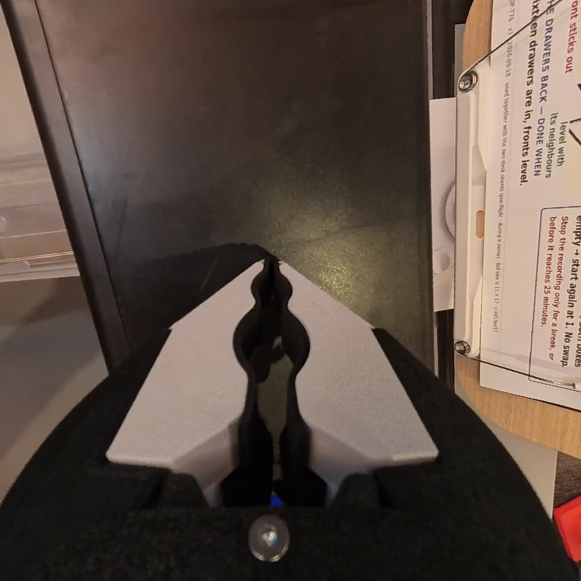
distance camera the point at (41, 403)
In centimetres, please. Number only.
35.5
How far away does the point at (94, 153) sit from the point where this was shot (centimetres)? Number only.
13.1
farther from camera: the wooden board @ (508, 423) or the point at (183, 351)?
wooden board @ (508, 423)
